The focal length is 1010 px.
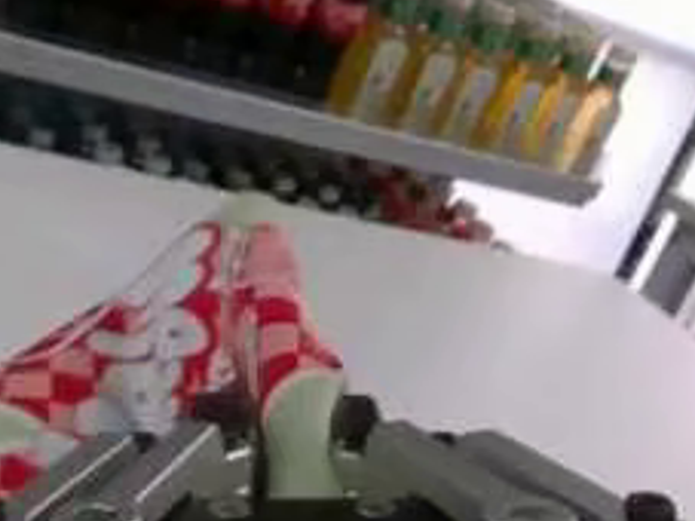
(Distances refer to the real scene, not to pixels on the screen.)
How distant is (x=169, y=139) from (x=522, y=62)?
1.540ft

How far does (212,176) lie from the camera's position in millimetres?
1342

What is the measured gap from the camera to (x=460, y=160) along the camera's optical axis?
131.3cm

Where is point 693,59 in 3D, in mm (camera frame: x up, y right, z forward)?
(450, 760, 2316)

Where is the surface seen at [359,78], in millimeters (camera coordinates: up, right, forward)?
(220, 12, 1216)

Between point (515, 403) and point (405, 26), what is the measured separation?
755mm

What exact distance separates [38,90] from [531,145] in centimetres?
65.5

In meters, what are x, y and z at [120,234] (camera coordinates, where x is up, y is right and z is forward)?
(0.014, -0.119, 0.518)

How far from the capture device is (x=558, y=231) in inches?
87.59

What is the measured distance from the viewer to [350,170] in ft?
4.86

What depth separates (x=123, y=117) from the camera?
1287 mm

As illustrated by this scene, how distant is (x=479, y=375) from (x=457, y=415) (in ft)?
0.18

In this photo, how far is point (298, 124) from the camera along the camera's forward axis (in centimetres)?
117.3

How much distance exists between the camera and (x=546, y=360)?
62.0 cm

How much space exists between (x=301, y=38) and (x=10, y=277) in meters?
0.79

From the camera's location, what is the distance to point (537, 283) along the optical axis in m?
0.74

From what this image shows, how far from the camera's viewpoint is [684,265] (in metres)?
1.30

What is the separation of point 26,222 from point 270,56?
2.308 ft
